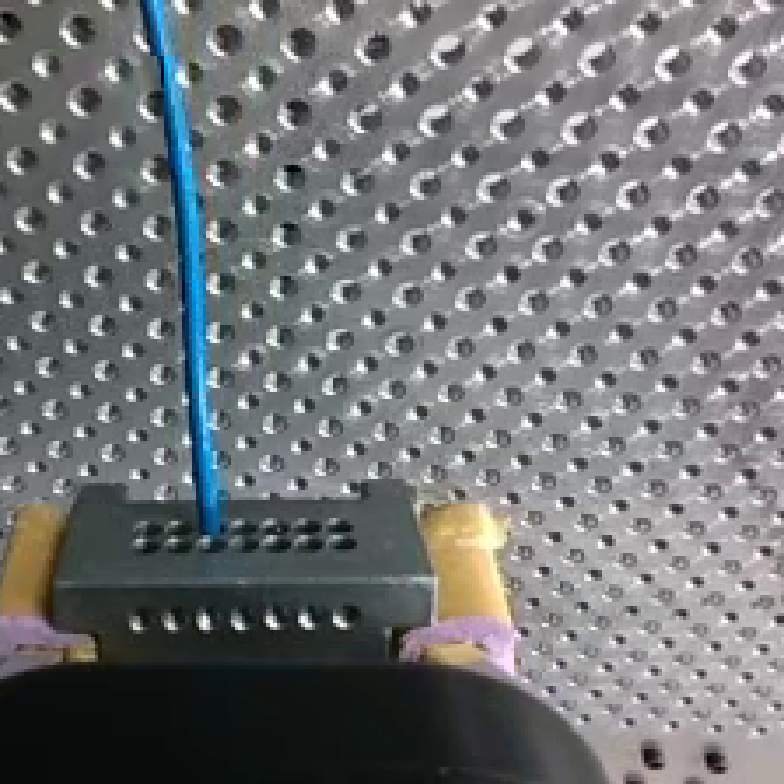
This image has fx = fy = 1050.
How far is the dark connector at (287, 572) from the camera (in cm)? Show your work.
Actual span ≈ 4.0 cm
Endpoints: (54, 572), (428, 572)
Apparent span = 428 - 54 = 374 px
Distance = focal length * actual span / apparent span = 1050 * 4.0 / 374 = 11.2 cm
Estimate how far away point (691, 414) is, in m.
0.363
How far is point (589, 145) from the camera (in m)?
0.300
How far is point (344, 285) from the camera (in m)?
0.343
